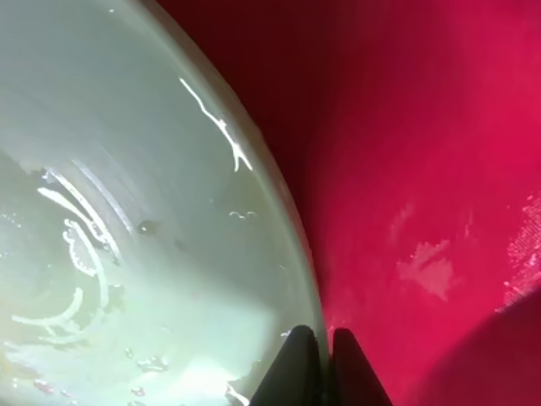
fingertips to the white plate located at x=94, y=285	6.2 cm
